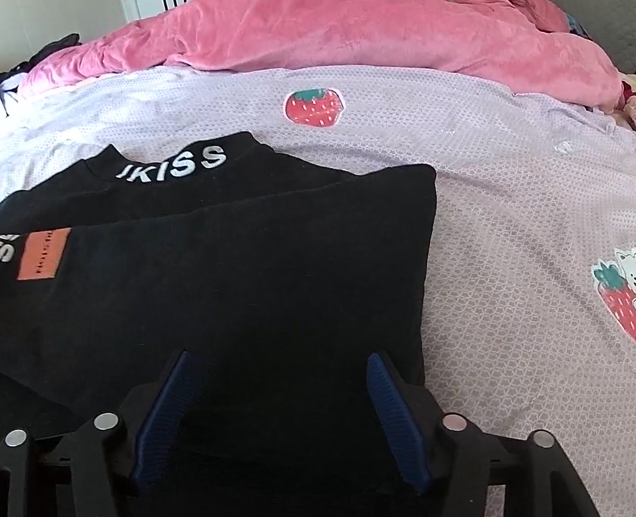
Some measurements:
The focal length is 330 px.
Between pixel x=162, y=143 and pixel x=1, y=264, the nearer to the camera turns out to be pixel x=1, y=264.
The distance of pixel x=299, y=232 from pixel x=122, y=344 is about 10.2 cm.
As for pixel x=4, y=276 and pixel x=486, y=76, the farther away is pixel x=486, y=76.
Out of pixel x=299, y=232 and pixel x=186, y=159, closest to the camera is pixel x=299, y=232.
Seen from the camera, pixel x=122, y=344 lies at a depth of 12.7 cm.
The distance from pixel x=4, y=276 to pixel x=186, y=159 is 16.8 cm.
